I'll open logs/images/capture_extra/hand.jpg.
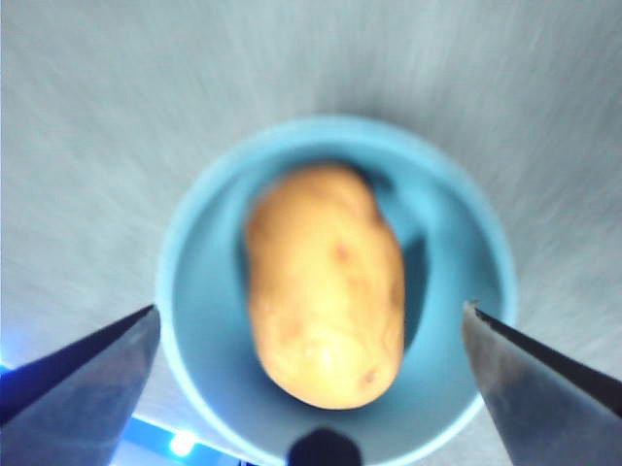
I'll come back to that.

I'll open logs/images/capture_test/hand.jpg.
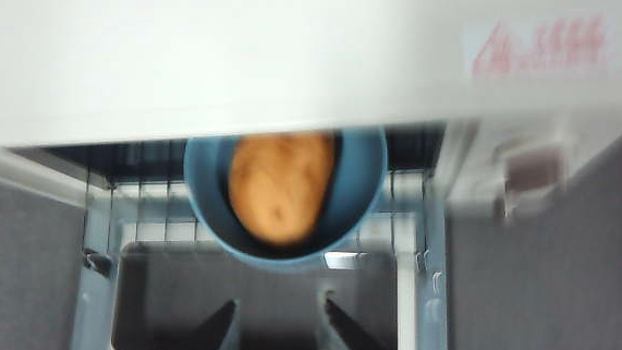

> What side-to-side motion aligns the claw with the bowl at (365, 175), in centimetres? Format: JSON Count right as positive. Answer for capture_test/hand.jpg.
{"right_cm": 5}
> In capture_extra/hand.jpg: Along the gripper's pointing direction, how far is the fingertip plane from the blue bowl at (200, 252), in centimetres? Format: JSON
{"answer_cm": 4}
